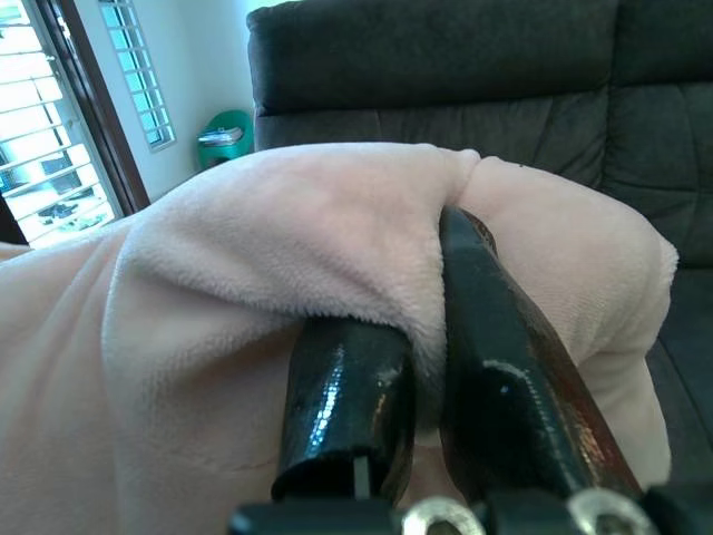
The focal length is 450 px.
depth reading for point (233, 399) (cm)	7
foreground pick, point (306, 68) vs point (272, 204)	point (272, 204)
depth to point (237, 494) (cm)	8
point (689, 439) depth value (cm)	49
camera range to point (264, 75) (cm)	90
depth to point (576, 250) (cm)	9
